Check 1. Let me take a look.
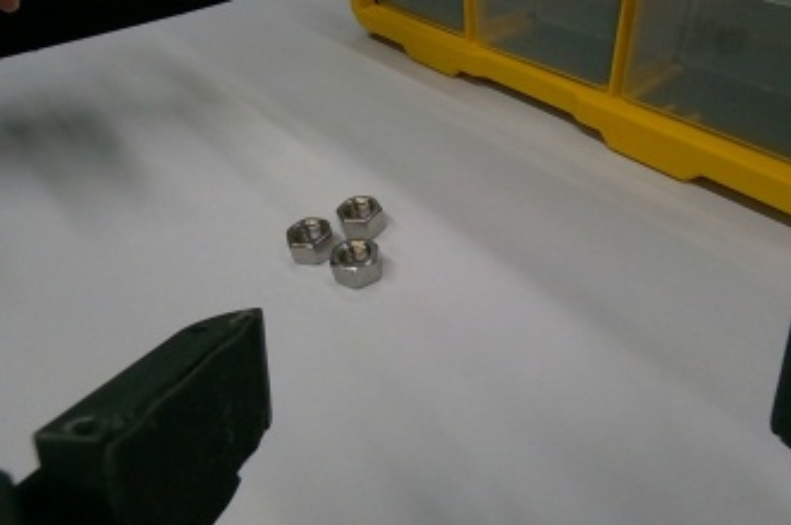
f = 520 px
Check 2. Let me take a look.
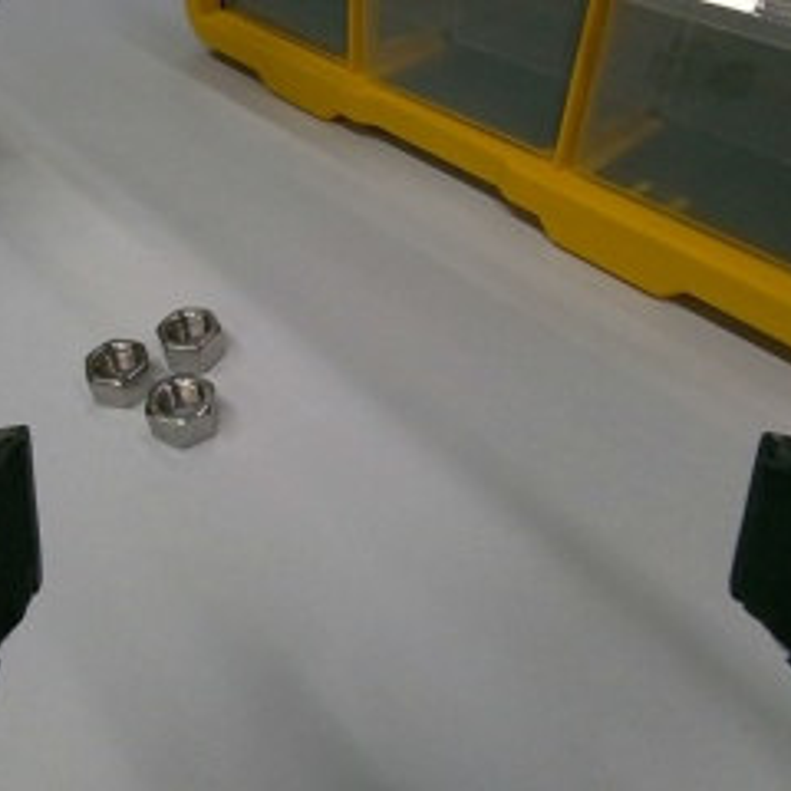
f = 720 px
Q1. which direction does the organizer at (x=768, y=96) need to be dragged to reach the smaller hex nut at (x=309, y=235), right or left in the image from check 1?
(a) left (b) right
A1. a

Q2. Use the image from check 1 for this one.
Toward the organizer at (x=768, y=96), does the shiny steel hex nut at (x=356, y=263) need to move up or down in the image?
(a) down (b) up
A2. b

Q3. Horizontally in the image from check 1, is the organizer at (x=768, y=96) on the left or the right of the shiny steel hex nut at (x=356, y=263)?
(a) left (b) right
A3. b

